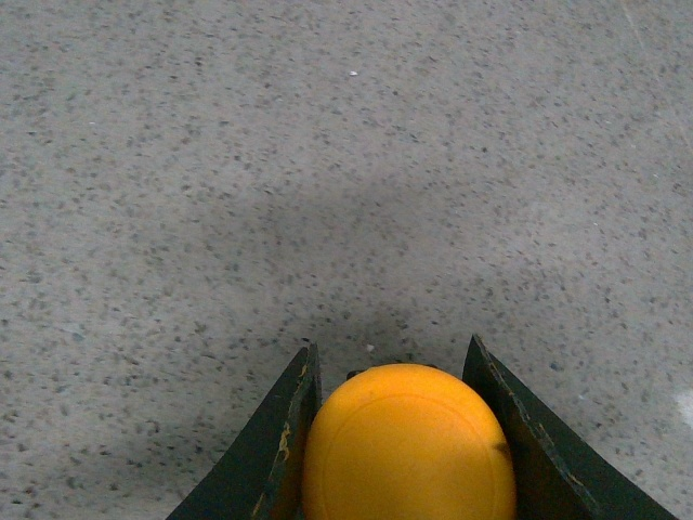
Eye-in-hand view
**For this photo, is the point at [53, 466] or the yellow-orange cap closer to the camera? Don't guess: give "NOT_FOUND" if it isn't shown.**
the yellow-orange cap

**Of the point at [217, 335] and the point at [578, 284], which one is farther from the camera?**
the point at [578, 284]

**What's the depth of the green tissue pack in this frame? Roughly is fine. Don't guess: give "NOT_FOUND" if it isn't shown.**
NOT_FOUND

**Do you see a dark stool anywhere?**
no

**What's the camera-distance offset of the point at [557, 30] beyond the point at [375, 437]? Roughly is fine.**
approx. 144mm

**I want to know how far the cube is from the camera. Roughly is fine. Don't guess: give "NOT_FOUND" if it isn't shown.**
NOT_FOUND

